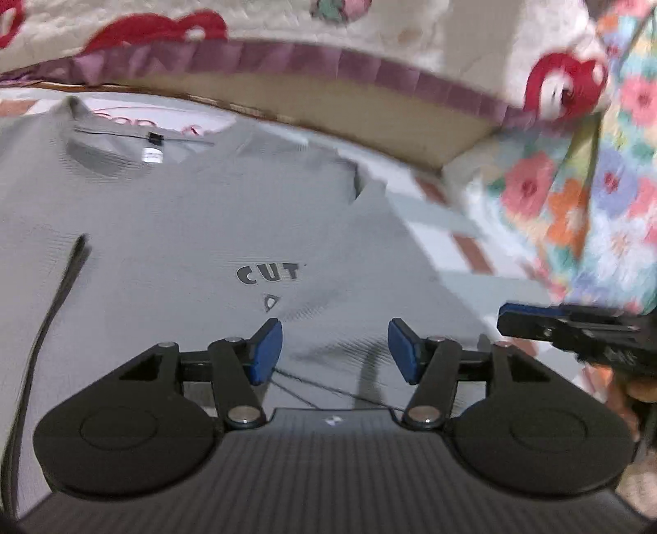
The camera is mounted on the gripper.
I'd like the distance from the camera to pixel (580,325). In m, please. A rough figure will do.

0.15m

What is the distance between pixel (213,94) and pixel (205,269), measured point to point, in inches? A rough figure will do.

11in

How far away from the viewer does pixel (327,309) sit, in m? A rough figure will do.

0.21m

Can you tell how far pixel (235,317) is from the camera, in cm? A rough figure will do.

18cm

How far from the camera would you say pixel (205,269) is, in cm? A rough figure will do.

19cm

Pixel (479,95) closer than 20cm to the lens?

no

